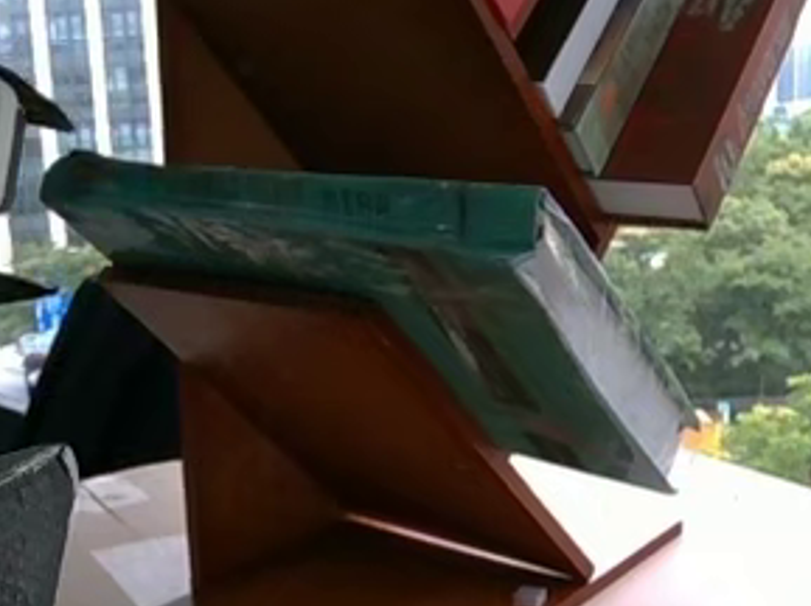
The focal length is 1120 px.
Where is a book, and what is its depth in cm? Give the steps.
Pixel: (683, 141)
Edges: (686, 7), (781, 55)
Size in pixels = √((781 - 686)² + (55 - 7)²) = 106 px
Physical size ≈ 4.5 cm
Distance = focal length × physical size / size in pixels = 1120 × 4.5 / 106 = 47.5 cm
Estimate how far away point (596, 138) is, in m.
0.440
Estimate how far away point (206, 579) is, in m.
0.537
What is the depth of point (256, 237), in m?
0.382
